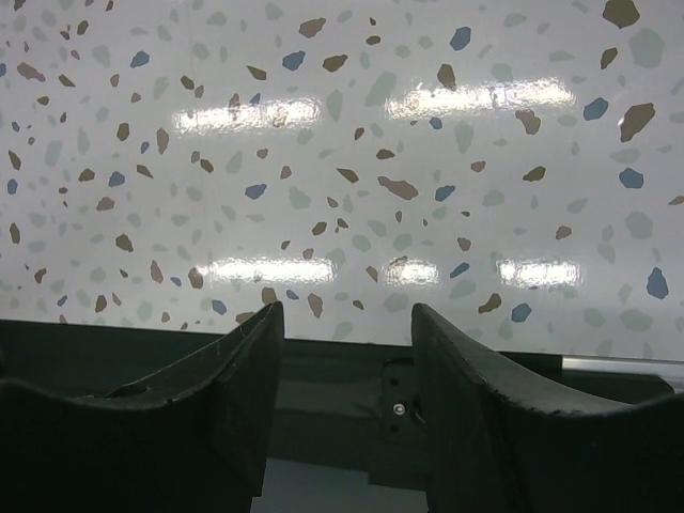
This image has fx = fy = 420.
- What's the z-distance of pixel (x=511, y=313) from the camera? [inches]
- Looks like 12.1 in.
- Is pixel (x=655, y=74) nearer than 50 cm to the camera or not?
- yes
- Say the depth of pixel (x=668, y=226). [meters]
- Maybe 0.273 m.
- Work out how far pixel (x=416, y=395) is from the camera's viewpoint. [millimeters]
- Roughly 327 mm from the viewpoint.
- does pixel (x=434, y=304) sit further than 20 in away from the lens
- no
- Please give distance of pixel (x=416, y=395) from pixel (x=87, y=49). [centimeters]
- Roughly 39.7 cm in a straight line.
